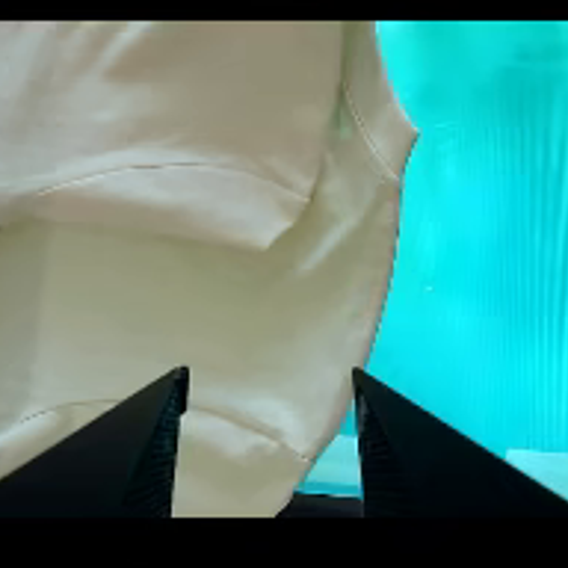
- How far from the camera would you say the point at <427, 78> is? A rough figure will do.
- 38 centimeters.
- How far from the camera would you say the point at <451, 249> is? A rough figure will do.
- 38 centimeters.
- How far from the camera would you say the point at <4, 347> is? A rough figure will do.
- 46 centimeters.
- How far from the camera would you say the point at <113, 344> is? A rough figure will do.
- 44 centimeters.
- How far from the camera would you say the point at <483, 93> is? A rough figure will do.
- 37 centimeters.
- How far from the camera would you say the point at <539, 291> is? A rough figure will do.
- 37 centimeters.
